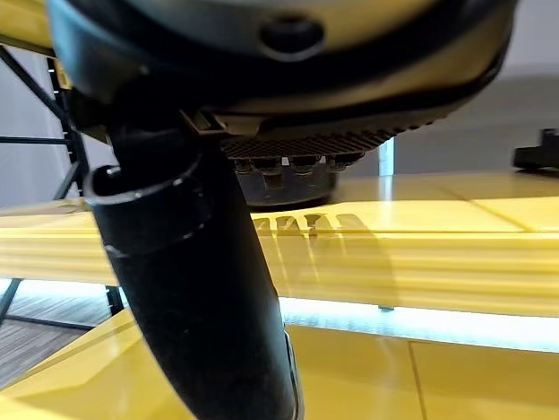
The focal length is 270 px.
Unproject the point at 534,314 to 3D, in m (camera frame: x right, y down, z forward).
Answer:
(0.140, 0.058, 0.147)

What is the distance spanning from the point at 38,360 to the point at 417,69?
146.7 centimetres

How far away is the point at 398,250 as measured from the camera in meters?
0.160

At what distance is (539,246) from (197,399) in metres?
0.177

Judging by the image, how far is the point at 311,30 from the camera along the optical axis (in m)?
0.046

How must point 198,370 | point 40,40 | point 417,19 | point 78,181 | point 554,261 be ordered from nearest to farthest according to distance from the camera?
1. point 417,19
2. point 198,370
3. point 554,261
4. point 40,40
5. point 78,181

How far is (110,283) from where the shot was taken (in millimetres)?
234

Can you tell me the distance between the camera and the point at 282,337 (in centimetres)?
8.2

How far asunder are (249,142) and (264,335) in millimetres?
52

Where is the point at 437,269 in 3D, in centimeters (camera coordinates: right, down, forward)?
(9.1, 3.5, 15.7)

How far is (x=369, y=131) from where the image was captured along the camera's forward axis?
0.068m

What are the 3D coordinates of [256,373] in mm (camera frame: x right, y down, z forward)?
(-6, 44, 71)

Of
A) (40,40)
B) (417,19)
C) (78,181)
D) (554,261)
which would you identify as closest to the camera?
(417,19)

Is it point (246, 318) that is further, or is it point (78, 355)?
point (78, 355)

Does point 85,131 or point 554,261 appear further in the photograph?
point 554,261

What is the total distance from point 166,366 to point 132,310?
0.057 feet

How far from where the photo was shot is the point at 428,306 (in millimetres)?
161

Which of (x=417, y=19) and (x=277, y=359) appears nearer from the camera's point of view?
(x=417, y=19)

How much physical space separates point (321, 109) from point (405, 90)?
1.7 cm

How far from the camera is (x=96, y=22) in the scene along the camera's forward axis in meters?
0.043

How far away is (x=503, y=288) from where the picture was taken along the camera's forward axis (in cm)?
15.1

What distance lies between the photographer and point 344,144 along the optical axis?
2.98 inches
